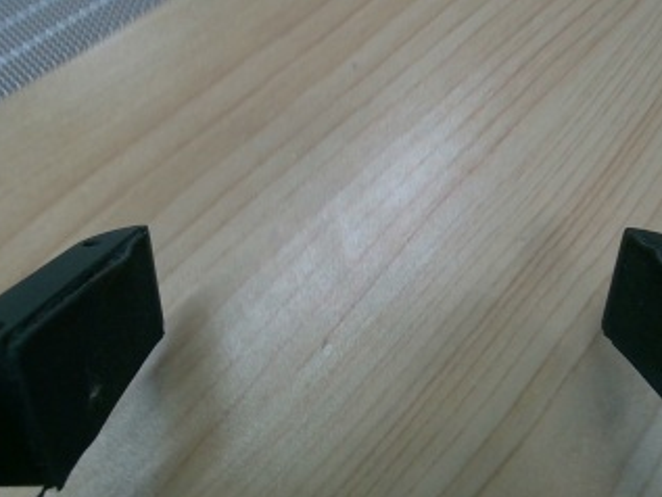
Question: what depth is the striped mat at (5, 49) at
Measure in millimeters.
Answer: Close to 141 mm.

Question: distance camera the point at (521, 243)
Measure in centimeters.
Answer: Somewhere near 11.4 cm.

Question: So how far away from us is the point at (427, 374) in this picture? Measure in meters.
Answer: Its depth is about 0.102 m.

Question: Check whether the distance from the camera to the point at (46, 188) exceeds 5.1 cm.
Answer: yes

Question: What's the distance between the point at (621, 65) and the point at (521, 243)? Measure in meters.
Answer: 0.074 m

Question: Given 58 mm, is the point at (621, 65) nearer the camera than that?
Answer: no

